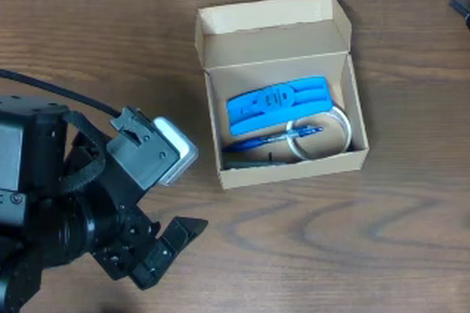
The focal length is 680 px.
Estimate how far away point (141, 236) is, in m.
0.535
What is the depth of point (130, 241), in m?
0.541
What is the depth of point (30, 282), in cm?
43.1
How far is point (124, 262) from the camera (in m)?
0.546
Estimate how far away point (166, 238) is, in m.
0.557
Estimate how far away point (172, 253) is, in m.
0.554
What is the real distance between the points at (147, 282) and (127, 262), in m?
0.031
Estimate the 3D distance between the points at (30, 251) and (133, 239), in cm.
12.0
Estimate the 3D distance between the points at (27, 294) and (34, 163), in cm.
8.6
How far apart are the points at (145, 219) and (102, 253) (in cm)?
5.6
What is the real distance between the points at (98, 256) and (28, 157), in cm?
14.5
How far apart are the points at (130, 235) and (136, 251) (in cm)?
1.4
